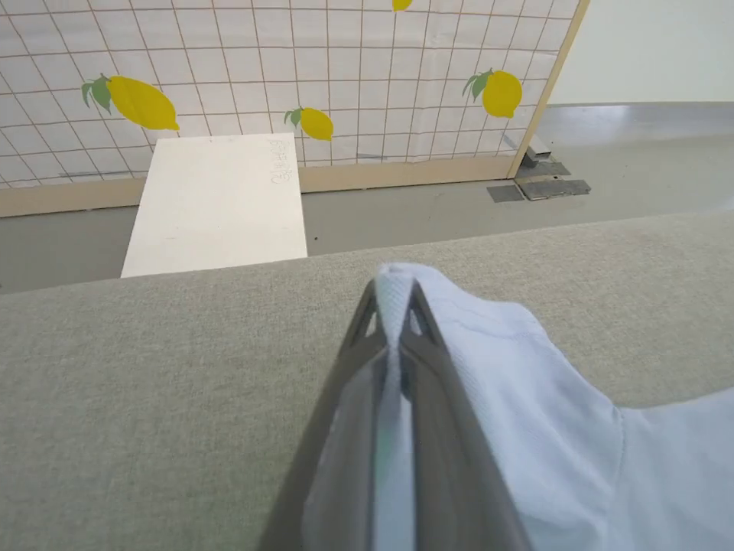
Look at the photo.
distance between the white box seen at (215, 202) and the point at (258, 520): 48.0 centimeters
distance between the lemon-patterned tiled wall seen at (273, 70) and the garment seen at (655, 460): 61.7 centimeters
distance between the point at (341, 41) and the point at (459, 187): 39.2 centimeters
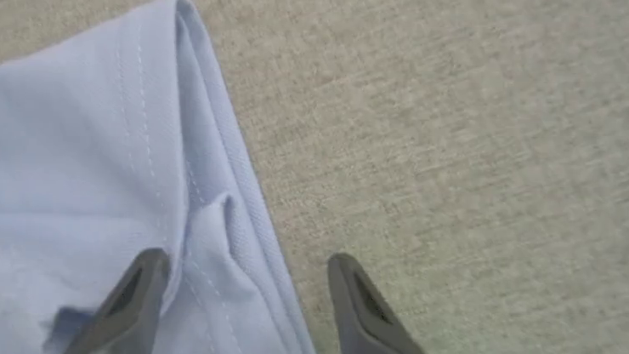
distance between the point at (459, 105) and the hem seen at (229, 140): 6.1 centimeters
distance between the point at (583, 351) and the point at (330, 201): 6.5 centimeters
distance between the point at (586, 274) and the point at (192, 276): 9.3 centimeters
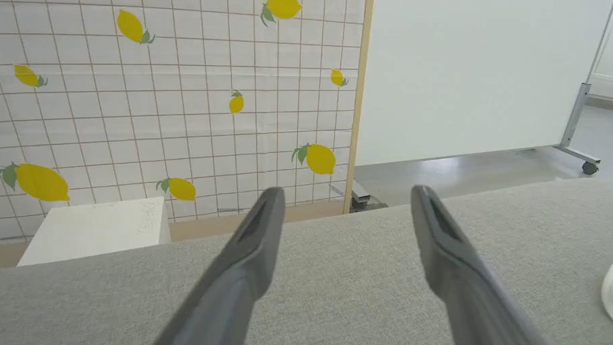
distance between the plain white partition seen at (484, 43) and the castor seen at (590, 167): 75.6 centimeters
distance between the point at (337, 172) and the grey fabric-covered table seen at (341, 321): 69.1 centimeters
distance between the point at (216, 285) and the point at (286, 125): 73.7 centimeters
